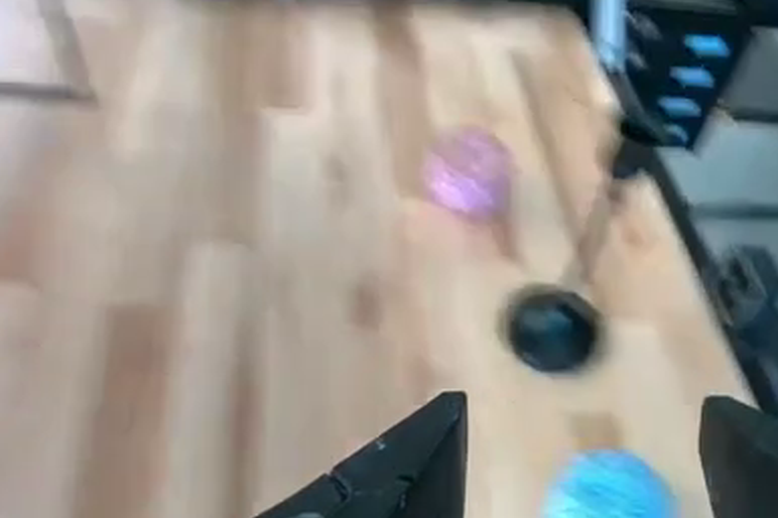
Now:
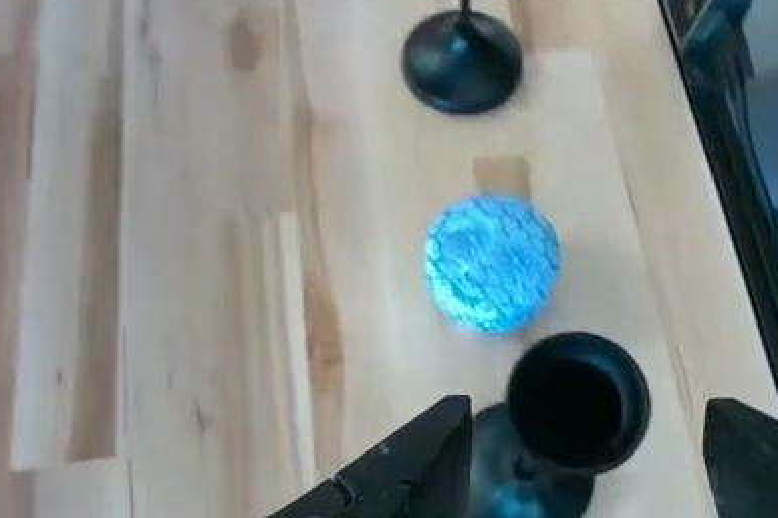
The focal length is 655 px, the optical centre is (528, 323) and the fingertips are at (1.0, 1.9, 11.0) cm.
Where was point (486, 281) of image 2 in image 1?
out of view
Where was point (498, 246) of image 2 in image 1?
[626, 499]
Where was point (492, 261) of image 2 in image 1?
[621, 512]
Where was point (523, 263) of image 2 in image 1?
[647, 513]
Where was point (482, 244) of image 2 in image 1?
[611, 497]
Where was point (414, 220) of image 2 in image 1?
[524, 469]
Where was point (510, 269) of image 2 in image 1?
out of view
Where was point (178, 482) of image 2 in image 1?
out of view
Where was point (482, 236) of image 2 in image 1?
[610, 490]
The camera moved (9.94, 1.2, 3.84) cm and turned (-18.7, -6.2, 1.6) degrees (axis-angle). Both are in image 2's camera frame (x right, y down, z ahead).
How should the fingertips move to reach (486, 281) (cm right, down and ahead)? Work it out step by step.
Match in image 1: out of view, so can't triangulate
Depth by eye ~ 29.7 cm
Right of the camera = (x - centre x) * depth / focal length = (486 - 528) * 29.7 / 655 = -1.9 cm
Down from the camera = (y - centre y) * depth / focal length = (281 - 323) * 29.7 / 655 = -1.9 cm
Offset = (right, down, depth) - fingertips = (-1.9, -1.9, 29.7) - (1.0, 1.9, 11.0) = (-2.9, -3.8, 18.7) cm
Between the fingers? no
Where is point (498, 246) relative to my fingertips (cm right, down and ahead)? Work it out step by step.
Match in image 1: (626, 499)
Lens distortion: small
With the camera's turn undone = (626, 499) rotated by (18.7, 6.2, -1.6) degrees = (698, 279)
Disparity in x = 698 - 498 = 200 px
Pixels from centre = 698 - 528 = 170 px
Depth = (focal length * move right - pixels from centre * move ahead) / disparity = (655 * 9.94 - 170 * 3.84) / 200 = (6510.7 - 652.8) / 200 = 5857.9 / 200 = 29.3 cm
Right of the camera = (x - centre x) * depth / focal length = (498 - 528) * 29.3 / 655 = -1.3 cm
Down from the camera = (y - centre y) * depth / focal length = (246 - 323) * 29.3 / 655 = -3.4 cm
Offset = (right, down, depth) - fingertips = (-1.3, -3.4, 29.3) - (1.0, 1.9, 11.0) = (-2.3, -5.3, 18.3) cm
Between the fingers? no
